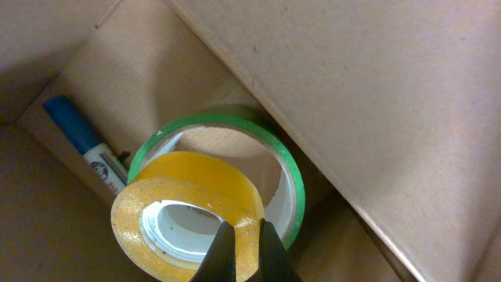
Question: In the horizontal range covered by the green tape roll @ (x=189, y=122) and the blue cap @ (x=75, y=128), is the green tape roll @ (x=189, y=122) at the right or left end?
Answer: Right

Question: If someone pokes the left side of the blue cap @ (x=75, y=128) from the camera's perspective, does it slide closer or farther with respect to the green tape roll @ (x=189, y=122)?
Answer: Closer

